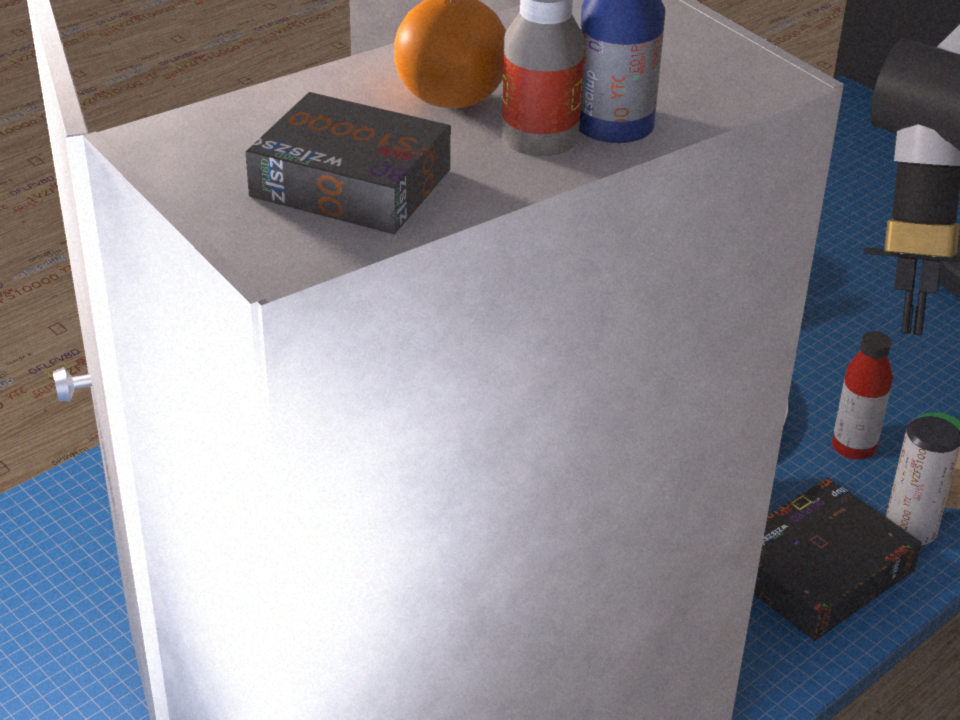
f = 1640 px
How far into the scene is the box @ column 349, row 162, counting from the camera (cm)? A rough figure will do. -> 90
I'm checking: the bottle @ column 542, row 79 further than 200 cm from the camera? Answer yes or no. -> no
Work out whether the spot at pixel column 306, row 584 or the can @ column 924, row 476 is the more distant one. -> can @ column 924, row 476
